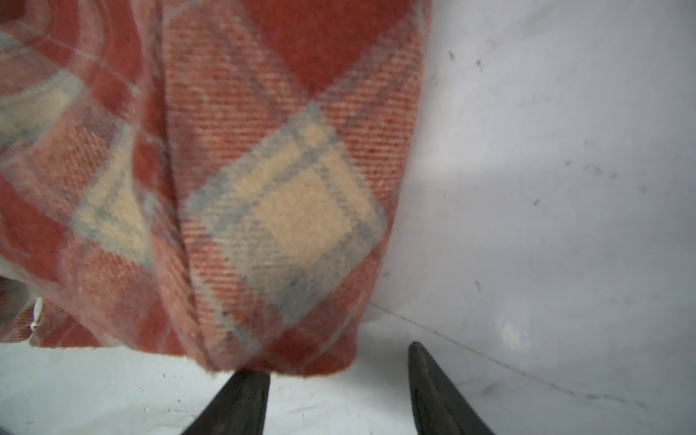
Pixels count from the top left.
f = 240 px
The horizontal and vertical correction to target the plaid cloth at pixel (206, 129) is 1 inch to the left and 3 inches up.
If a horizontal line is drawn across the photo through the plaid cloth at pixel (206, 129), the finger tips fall below it.
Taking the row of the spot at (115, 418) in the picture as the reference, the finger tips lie above it.
